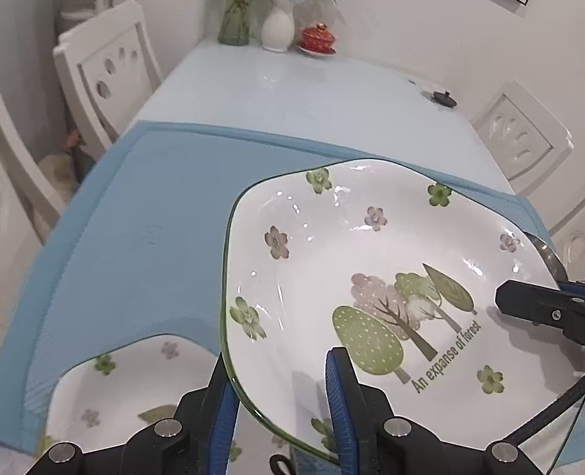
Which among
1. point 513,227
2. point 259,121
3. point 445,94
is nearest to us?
point 513,227

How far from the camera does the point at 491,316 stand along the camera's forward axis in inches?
6.75

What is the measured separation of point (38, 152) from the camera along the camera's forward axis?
100.5 centimetres

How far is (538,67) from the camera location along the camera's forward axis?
935 millimetres

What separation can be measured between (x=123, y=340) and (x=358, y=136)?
20.68 inches

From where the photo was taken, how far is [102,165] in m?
0.425

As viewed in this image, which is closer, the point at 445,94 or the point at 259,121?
the point at 259,121

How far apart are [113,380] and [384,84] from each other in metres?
0.943

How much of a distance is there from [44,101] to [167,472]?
1.323 meters

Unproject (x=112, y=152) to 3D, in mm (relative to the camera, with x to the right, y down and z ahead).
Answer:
(-248, -123, 446)

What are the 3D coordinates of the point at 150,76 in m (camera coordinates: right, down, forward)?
(-0.341, -0.402, 0.766)

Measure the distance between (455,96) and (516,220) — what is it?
711 millimetres

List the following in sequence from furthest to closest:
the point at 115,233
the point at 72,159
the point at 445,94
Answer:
the point at 72,159 → the point at 445,94 → the point at 115,233

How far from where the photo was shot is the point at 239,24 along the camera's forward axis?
0.880 meters

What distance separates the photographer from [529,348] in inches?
6.07

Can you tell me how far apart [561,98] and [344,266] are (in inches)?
55.19

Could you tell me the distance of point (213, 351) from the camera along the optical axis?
29.7 centimetres

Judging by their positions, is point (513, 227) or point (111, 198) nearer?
point (513, 227)

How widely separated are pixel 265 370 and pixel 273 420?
1.9 centimetres

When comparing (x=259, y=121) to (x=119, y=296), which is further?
(x=259, y=121)

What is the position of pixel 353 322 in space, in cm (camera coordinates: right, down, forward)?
(2.7, 3.8, 15.4)

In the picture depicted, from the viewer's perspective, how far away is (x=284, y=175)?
0.174m

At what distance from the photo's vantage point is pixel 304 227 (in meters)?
0.175
